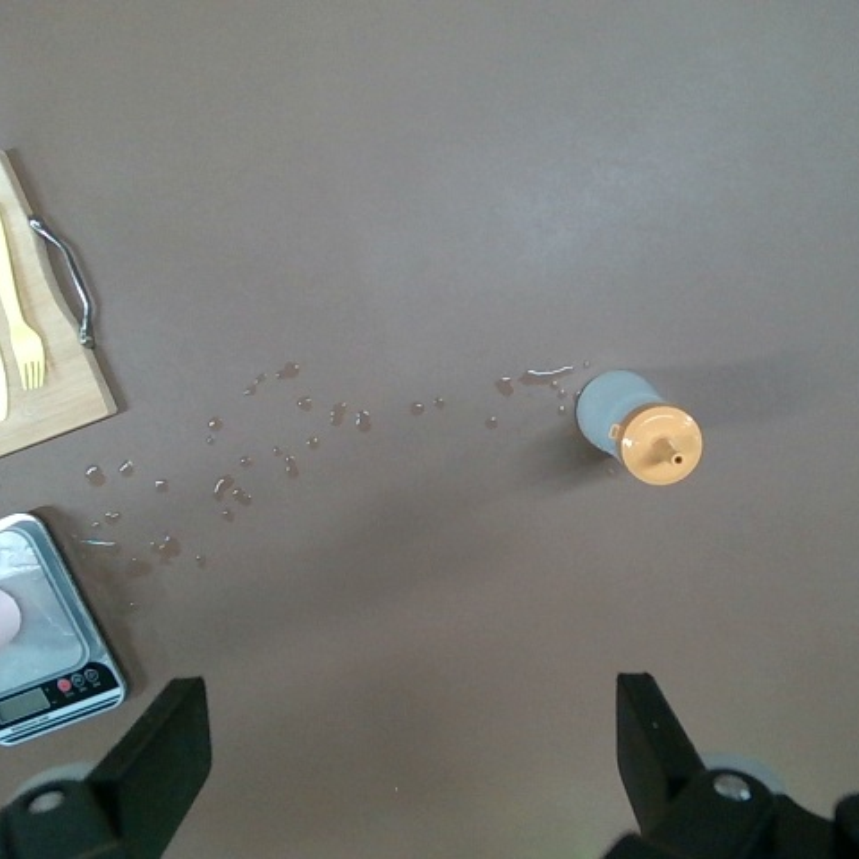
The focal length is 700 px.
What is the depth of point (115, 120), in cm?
57.7
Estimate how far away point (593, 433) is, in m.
0.553
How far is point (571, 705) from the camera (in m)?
0.660
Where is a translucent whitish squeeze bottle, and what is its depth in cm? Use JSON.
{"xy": [625, 419], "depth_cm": 46.8}
